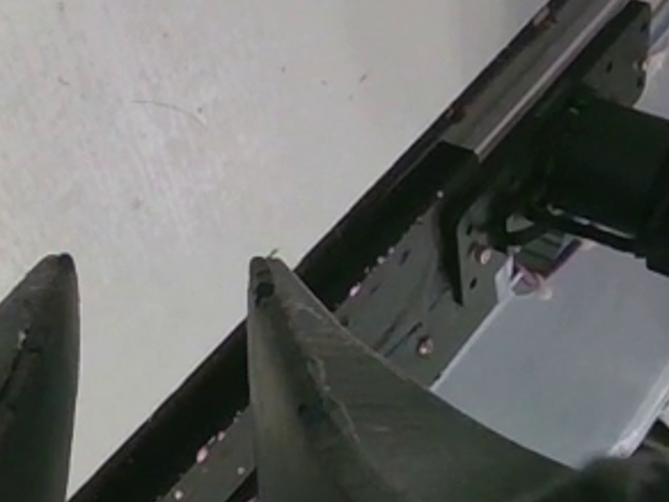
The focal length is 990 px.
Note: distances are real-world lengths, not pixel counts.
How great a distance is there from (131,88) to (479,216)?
25.2 cm

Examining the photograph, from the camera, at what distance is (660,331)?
913 millimetres

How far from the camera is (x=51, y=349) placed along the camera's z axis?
0.107 m

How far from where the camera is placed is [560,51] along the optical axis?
515 millimetres

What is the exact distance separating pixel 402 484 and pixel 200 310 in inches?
11.67

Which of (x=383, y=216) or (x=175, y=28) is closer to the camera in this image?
(x=175, y=28)

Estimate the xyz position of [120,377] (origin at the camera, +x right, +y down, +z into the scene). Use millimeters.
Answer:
(-75, 44, 339)

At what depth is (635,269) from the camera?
782 mm

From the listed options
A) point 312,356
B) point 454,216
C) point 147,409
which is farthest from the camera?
point 454,216

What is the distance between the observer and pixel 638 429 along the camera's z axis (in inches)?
39.08

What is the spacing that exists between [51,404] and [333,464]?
0.044 metres

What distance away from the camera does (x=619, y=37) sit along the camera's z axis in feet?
1.824

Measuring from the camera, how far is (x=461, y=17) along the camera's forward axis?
1.419 ft

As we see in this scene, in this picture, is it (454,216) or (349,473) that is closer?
(349,473)

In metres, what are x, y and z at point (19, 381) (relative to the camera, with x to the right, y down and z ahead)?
(-0.030, 0.013, 0.093)

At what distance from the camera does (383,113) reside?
412 mm

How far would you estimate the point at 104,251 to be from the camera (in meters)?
0.306

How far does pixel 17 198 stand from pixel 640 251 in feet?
1.105

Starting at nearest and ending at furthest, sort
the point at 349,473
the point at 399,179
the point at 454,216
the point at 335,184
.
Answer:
the point at 349,473, the point at 335,184, the point at 399,179, the point at 454,216

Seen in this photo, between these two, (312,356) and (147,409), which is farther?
(147,409)

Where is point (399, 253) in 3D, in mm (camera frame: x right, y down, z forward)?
(28, 0, 463)

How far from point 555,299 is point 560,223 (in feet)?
0.416

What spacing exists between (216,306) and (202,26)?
112mm
